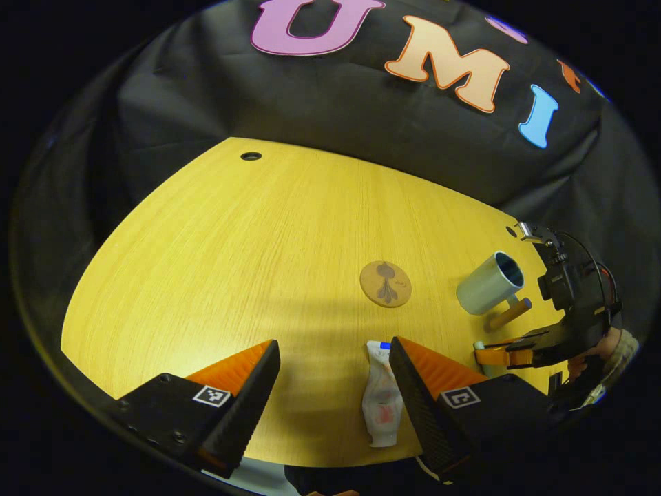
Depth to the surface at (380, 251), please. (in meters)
0.366m.

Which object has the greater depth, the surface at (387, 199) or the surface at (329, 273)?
The surface at (387, 199).

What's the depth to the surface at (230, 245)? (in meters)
0.301m.

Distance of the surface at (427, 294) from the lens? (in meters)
0.319m.

